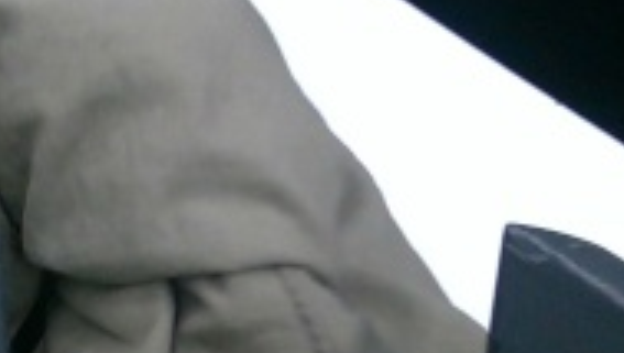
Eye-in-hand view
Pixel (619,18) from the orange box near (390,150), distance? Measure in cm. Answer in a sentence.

I can't find the orange box in this picture.

What's the distance between pixel (80,291) and pixel (272,291)? Measure in cm. Tell me briefly.

Around 2.6 cm, point to point.

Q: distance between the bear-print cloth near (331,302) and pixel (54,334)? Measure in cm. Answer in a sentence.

I don't see a bear-print cloth.

